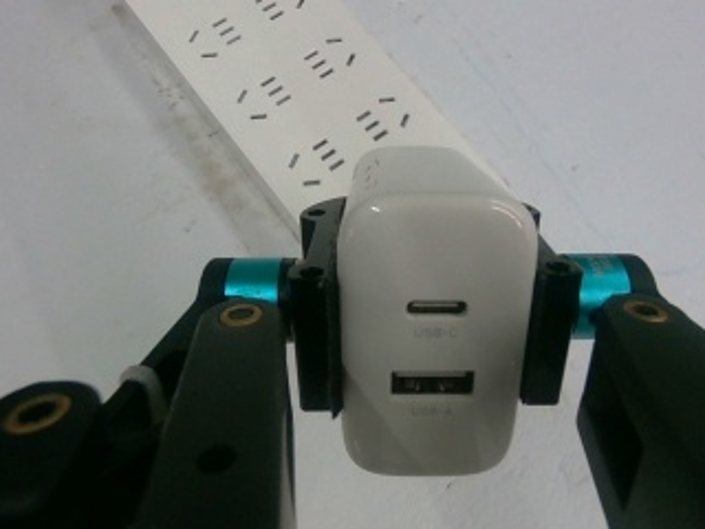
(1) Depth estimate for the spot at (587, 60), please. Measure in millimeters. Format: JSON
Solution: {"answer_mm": 270}
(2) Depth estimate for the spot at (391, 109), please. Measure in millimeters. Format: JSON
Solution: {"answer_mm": 225}
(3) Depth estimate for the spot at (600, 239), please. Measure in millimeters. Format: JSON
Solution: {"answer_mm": 240}
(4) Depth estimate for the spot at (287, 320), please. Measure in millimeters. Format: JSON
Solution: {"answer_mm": 90}
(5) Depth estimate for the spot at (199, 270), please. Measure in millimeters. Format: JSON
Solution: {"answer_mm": 234}
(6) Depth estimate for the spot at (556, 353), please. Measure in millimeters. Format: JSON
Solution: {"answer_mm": 89}
